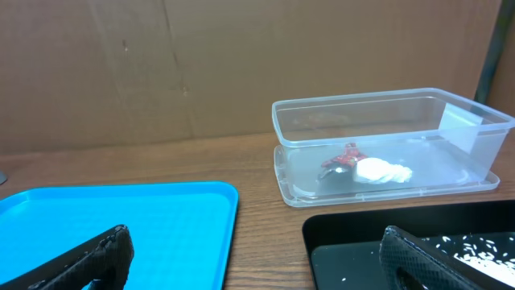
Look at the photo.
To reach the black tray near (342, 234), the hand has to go right.
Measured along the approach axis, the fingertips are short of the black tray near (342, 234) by 165 millimetres.
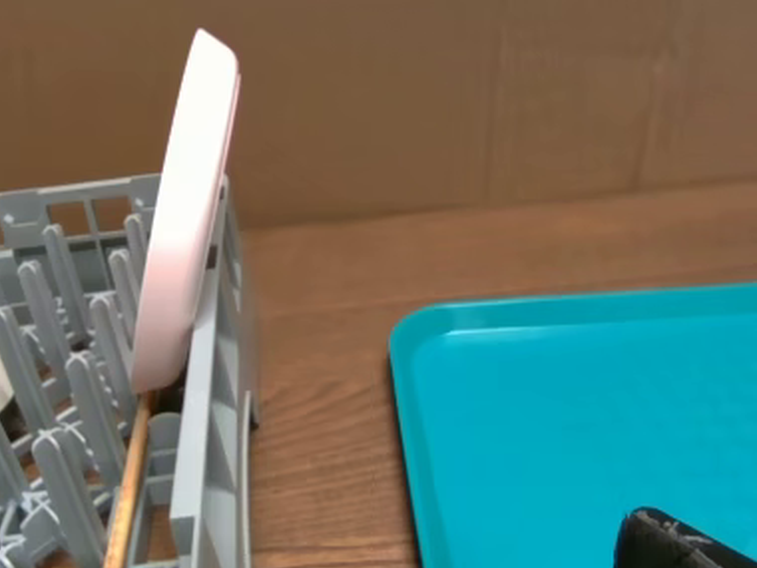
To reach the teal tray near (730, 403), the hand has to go right.
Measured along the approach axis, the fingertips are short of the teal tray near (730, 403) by 220 millimetres.
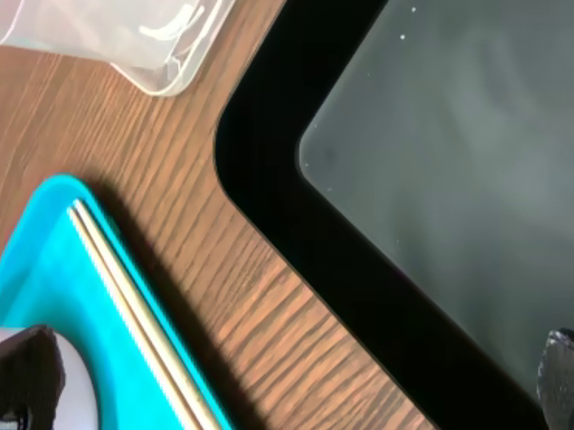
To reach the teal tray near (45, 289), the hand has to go left.
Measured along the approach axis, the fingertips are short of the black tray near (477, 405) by 39 millimetres.
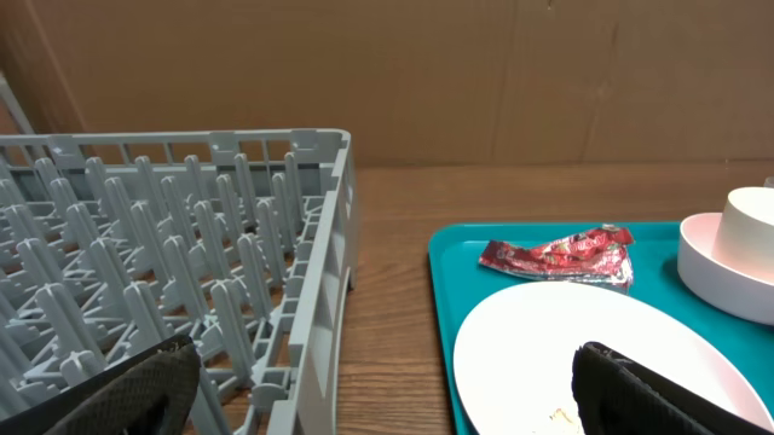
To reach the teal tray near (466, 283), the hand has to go right.
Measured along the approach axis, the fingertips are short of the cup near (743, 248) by 191 millimetres.
